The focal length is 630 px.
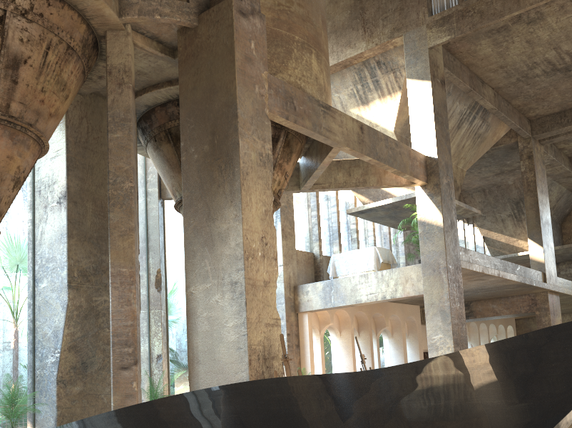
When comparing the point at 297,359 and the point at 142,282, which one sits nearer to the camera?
the point at 297,359

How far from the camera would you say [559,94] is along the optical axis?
18.5 meters

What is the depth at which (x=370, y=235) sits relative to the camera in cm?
1992

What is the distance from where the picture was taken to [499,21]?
13661 mm

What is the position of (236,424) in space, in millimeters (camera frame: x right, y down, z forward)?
(-78, 325, 939)

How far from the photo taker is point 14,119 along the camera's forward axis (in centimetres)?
803

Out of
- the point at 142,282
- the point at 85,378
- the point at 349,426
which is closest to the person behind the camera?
the point at 349,426

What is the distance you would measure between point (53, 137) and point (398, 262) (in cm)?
1346

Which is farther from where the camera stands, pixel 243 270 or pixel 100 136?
pixel 100 136

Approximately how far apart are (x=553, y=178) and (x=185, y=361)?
38.0 metres

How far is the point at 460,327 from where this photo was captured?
43.4 feet

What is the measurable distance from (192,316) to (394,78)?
1000 cm

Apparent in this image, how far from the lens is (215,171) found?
26.9ft

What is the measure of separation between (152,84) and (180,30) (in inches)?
68.1

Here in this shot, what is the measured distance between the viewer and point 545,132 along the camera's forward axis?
19.9 meters

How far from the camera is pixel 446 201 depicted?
13.9 metres

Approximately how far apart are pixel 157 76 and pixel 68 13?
7.14 feet

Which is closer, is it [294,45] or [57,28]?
[57,28]

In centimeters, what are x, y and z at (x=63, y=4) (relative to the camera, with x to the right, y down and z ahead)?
(-273, -254, 828)

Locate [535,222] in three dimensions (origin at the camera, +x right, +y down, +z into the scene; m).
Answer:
(7.83, 0.26, 19.48)

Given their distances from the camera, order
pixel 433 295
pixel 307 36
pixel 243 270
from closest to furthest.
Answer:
1. pixel 243 270
2. pixel 307 36
3. pixel 433 295

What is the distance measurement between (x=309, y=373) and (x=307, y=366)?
0.20 m

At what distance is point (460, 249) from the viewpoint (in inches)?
574
